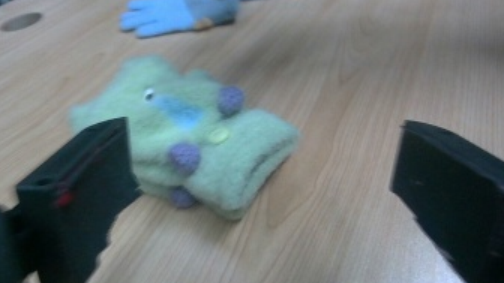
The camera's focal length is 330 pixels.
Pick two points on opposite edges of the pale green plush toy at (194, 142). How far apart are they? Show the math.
Actual span ~ 10.1 cm
Edges: (111, 84), (259, 188)
Apparent span = sqrt((259 - 111)**2 + (188 - 84)**2) = 181 px
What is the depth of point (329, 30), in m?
0.297
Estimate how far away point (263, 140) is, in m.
0.172
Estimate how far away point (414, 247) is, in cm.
15.0
